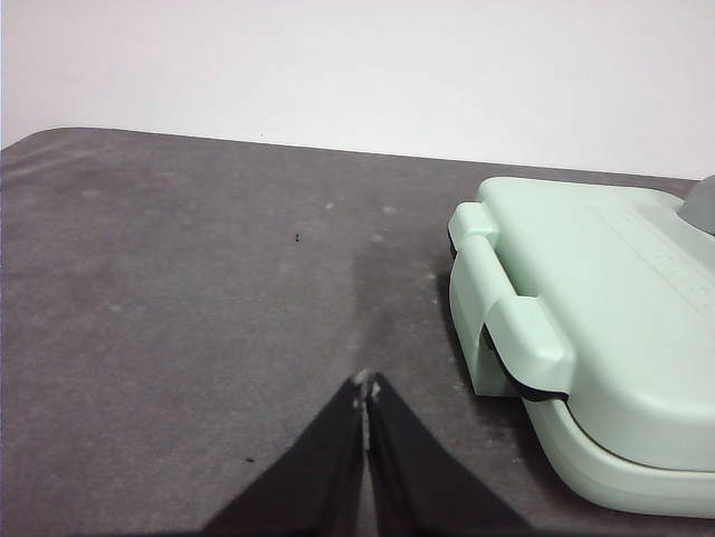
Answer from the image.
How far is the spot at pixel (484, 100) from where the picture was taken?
692 millimetres
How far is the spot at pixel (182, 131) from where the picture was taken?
694 millimetres
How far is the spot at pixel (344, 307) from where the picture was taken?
381 millimetres
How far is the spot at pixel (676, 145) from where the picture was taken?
729 millimetres
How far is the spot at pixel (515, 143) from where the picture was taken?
722 millimetres
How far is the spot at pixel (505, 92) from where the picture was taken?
688 millimetres
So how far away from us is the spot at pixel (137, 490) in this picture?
234 millimetres
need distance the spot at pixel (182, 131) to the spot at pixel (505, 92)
441 millimetres
